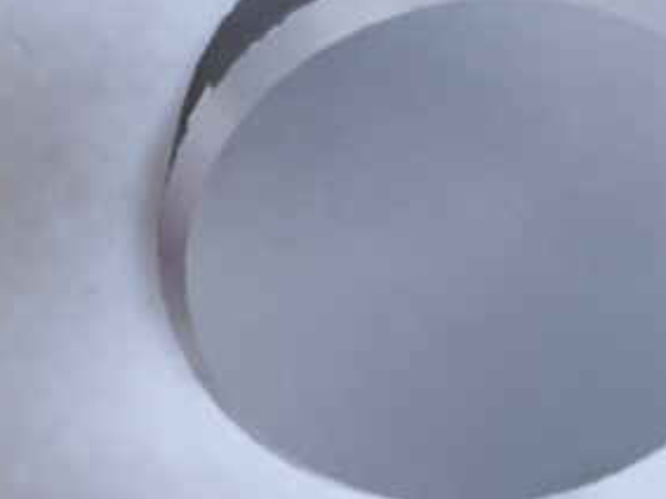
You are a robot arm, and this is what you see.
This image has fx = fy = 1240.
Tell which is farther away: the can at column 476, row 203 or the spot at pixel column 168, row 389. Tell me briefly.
The spot at pixel column 168, row 389 is deeper.

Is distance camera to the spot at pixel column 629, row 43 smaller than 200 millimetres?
Yes.

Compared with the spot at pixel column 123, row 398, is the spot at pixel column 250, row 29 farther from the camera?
No.

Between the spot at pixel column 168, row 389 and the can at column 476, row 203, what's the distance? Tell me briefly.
It's about 80 millimetres.

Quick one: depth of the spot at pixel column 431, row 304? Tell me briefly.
163 millimetres.

